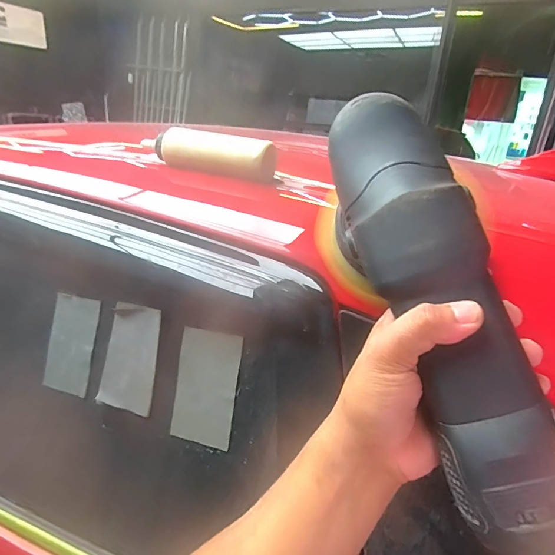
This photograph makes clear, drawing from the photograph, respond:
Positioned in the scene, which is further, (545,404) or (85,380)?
(85,380)

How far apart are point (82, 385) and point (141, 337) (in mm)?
106

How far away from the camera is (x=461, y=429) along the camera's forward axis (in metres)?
0.219

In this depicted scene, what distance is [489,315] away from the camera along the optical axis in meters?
0.224

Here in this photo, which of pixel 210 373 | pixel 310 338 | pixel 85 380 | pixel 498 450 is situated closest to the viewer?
pixel 498 450

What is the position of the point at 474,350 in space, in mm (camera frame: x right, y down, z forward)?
(111, 41, 221)

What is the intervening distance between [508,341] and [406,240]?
0.080 metres

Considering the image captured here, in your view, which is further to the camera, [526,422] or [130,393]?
[130,393]

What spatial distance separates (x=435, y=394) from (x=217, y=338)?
24.3cm

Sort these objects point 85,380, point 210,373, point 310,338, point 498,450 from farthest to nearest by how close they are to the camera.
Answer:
point 85,380 → point 210,373 → point 310,338 → point 498,450

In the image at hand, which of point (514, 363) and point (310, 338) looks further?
point (310, 338)

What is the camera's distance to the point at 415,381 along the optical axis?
23.5 centimetres

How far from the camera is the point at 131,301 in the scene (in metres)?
0.454

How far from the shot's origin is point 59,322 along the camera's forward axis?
0.496 m

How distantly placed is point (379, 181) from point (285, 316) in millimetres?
174

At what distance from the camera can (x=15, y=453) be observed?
0.523 metres

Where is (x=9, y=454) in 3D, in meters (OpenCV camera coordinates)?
(-0.355, 0.234, 0.523)

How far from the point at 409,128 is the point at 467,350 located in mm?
155

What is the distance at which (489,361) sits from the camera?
218 mm

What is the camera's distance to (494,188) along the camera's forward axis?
554mm

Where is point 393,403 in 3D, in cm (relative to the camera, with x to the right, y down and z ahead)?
(6.8, 7.4, 23.2)

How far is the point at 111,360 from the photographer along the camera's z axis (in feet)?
1.506

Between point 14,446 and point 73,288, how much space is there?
23.3cm
